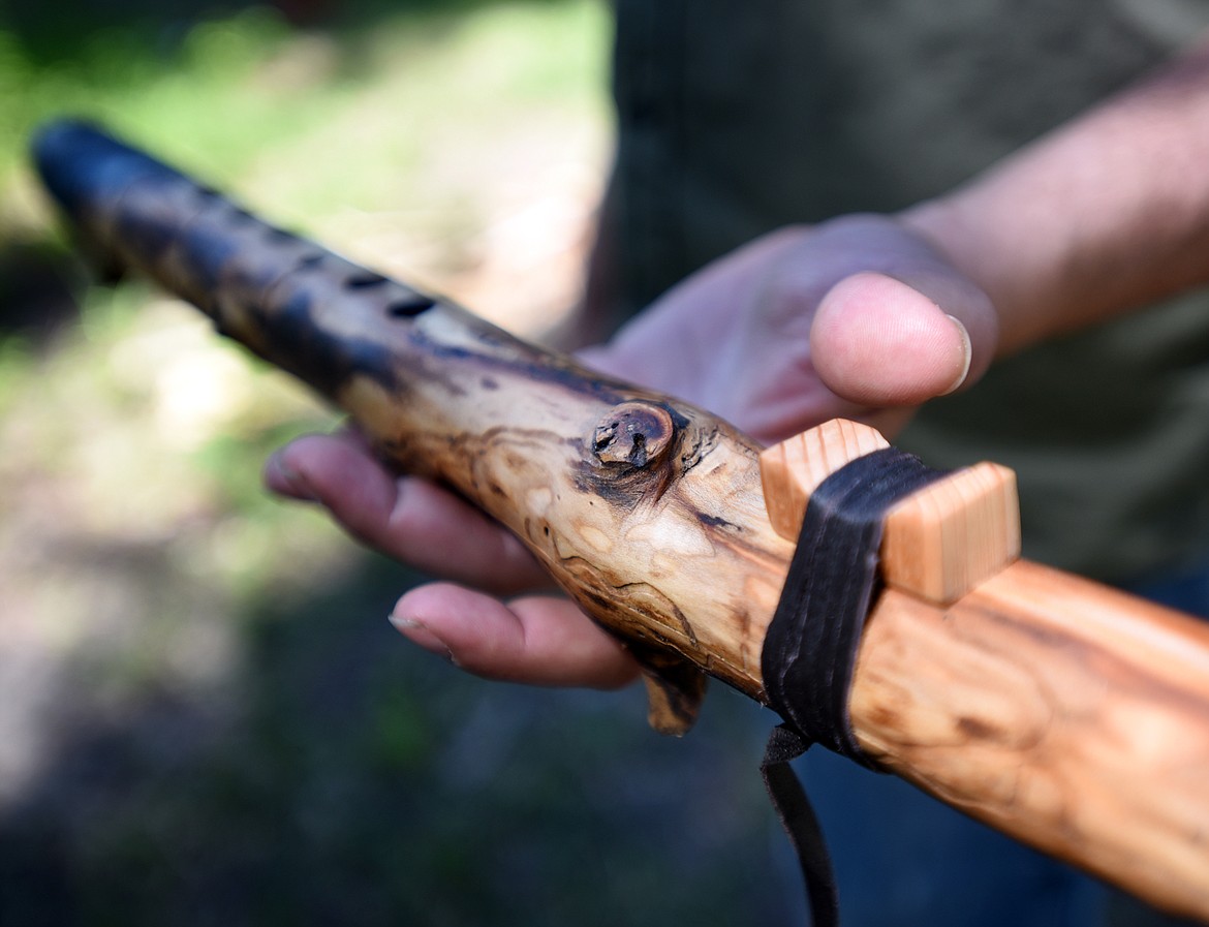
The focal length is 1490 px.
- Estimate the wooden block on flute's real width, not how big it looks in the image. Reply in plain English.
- The real-world width of the wooden block on flute is close to 2 cm.
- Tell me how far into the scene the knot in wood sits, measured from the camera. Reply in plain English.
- Along the camera's viewing axis, the knot in wood is 31 cm out.
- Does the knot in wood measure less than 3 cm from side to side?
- Yes
